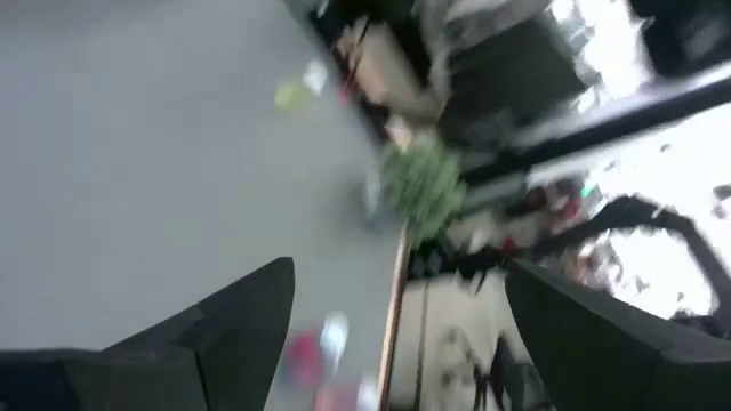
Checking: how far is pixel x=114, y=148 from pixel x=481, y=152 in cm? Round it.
58
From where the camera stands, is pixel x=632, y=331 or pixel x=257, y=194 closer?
pixel x=632, y=331
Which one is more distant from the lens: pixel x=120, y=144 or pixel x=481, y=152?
pixel x=481, y=152
